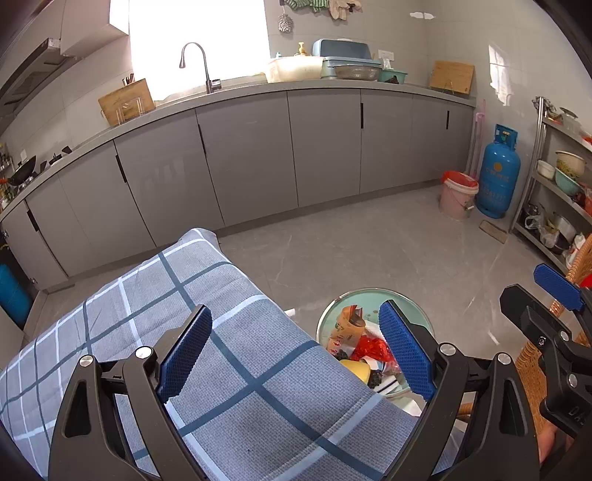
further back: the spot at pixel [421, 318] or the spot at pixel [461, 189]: The spot at pixel [461, 189]
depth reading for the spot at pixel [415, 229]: 46.0 in
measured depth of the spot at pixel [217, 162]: 38.9 in
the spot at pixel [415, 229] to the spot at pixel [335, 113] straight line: 30.3 in
